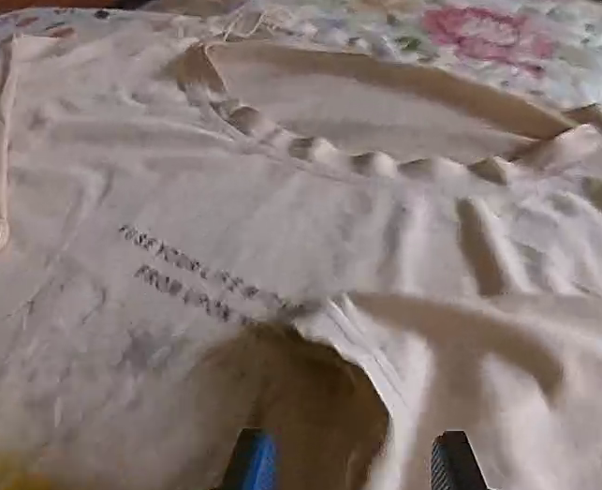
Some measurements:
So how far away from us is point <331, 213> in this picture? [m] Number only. 0.220
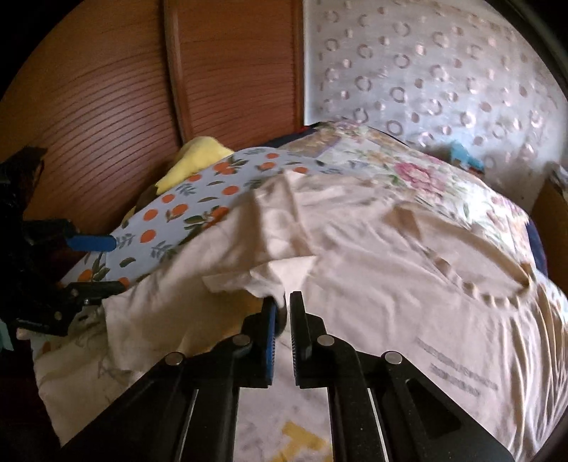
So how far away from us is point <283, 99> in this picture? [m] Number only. 0.944
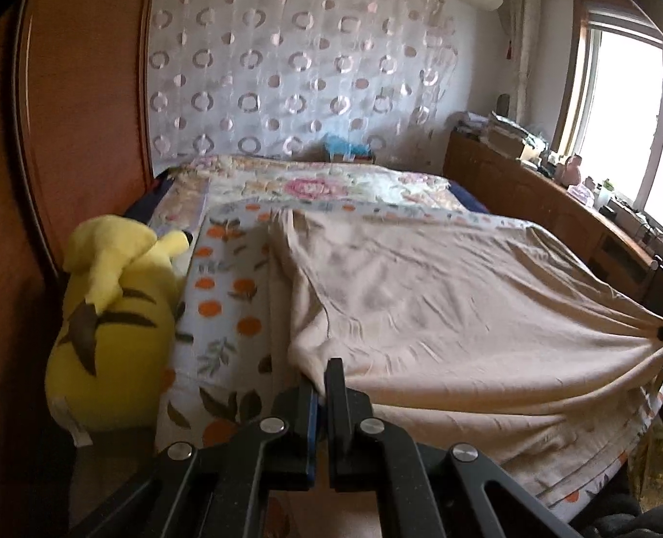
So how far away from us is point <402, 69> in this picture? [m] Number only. 1.687
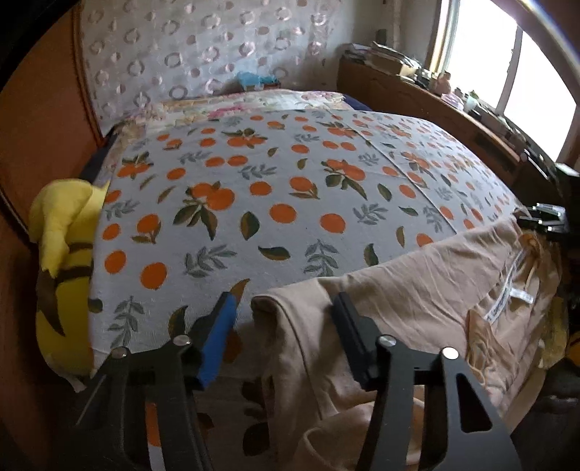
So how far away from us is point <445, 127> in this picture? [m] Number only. 1.020
